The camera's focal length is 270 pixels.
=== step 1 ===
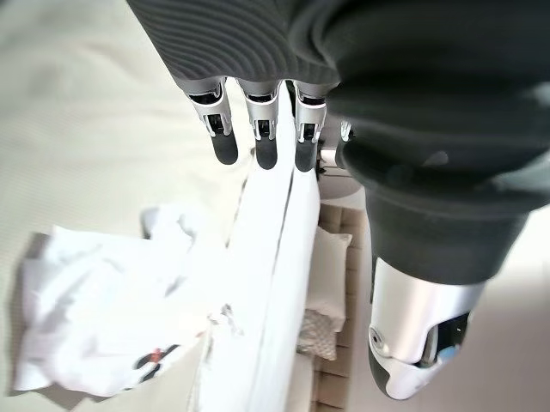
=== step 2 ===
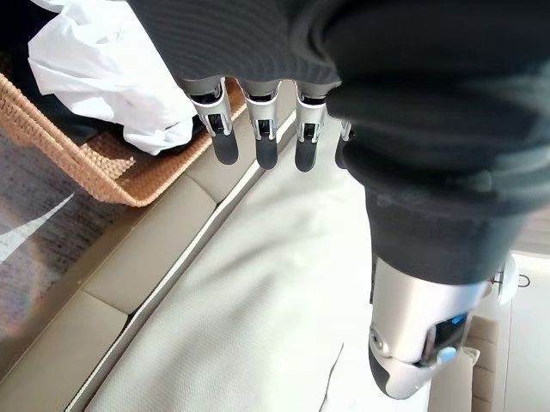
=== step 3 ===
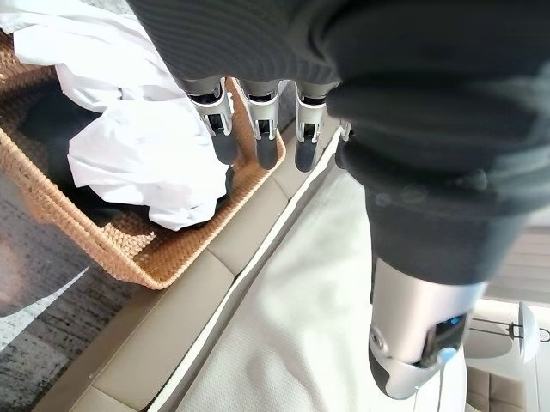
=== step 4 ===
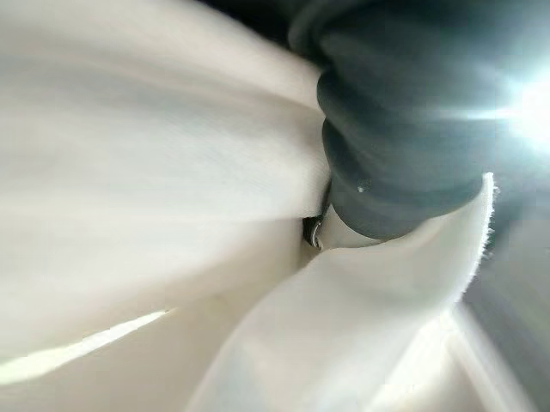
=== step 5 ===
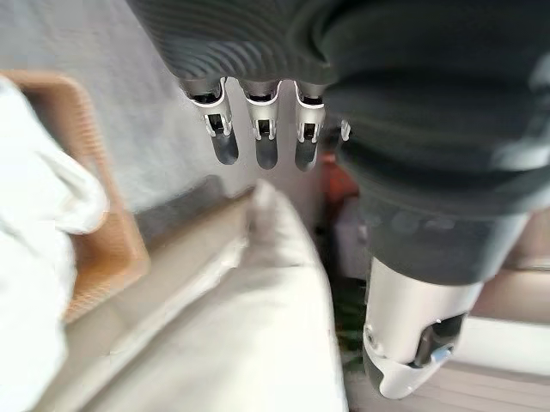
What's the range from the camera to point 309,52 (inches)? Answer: 2.5 inches
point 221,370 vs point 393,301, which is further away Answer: point 221,370
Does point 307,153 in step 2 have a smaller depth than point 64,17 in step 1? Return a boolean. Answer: true
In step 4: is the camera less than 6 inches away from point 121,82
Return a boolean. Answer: true
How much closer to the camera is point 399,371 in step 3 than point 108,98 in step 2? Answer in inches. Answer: 9.1 inches
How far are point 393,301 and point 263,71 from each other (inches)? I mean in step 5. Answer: 3.9 inches
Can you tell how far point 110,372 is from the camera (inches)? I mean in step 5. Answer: 13.7 inches
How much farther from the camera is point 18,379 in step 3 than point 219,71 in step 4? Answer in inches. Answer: 13.4 inches
